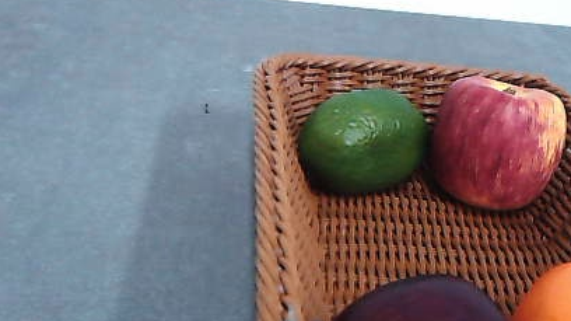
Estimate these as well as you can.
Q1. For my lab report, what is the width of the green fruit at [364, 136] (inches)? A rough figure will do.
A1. ~3 in

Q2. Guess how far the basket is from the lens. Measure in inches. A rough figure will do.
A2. ~13 in

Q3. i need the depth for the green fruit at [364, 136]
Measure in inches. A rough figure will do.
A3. ~13 in

